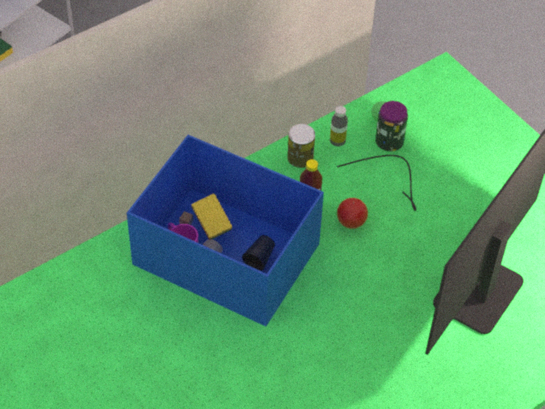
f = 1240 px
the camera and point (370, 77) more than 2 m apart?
Yes.
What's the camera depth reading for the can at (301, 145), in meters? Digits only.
3.40
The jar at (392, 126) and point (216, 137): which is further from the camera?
point (216, 137)
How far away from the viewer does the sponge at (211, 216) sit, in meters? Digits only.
3.24
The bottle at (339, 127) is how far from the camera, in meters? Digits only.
3.47
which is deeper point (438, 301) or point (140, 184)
point (140, 184)
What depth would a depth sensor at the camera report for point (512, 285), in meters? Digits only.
3.23
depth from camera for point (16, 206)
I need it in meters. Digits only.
3.60
